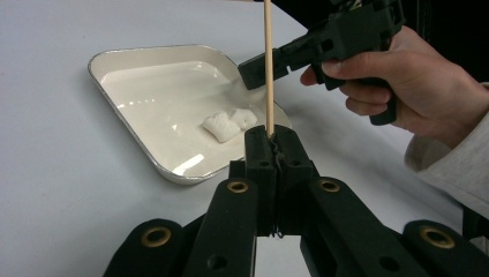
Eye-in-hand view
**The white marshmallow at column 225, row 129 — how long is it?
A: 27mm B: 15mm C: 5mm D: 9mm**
A: 27mm

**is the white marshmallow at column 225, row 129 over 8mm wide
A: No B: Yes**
B: Yes

